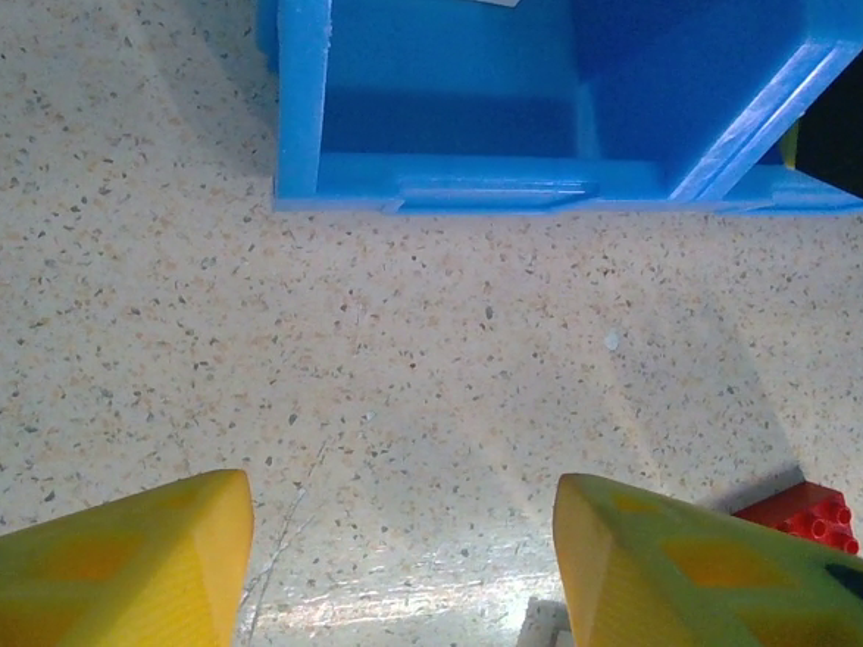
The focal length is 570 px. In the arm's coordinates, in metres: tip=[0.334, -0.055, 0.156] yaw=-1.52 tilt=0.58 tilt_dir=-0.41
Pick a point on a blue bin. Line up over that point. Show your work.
Blue bin: pixel (650, 72)
Going straight down, the gripper lands at: (303, 393)
Error right in the image ≈ 0.123 m
Error up in the image ≈ 0.124 m
Image right, in the arm's axes = (cos(yaw), sin(yaw)) = (cos(-1.52), sin(-1.52)) = (0.051, -0.999)
Image up, in the arm's axes = (-sin(yaw), cos(yaw)) = (0.999, 0.051)
Move = error right · image right + error up · image up = 0.123 · (0.051, -0.999) + 0.124 · (0.999, 0.051) = (0.130, -0.117) m
New position = tip + move = (0.334, -0.055) + (0.130, -0.117) = (0.464, -0.172) m
Distance to move = √(0.130² + (-0.117)²) = 0.175 m
Lined up already (within 0.02 m)? 0.175 ≥ 0.02, so no
